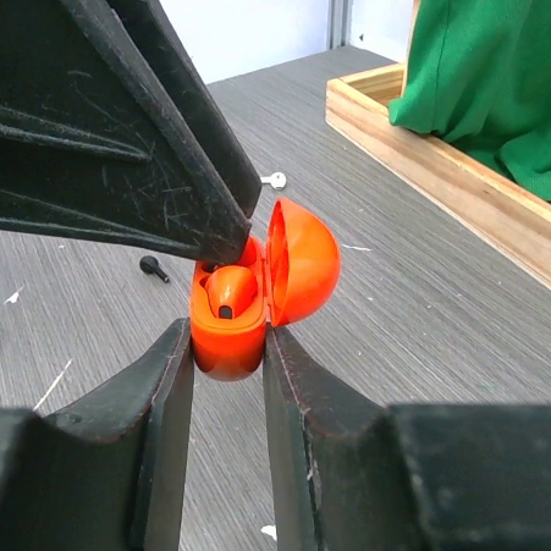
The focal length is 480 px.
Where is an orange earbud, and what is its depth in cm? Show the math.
Position in the image: (232, 286)
Opposite edges: (207, 297), (256, 286)
Size in the image = sqrt((256 - 207)^2 + (297 - 286)^2) = 50 px
True size: about 1.3 cm
Depth = focal length * true size / size in the image = 480 * 1.3 / 50 = 12.5 cm
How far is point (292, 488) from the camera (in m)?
0.069
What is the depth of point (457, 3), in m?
0.336
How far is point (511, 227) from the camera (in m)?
0.371
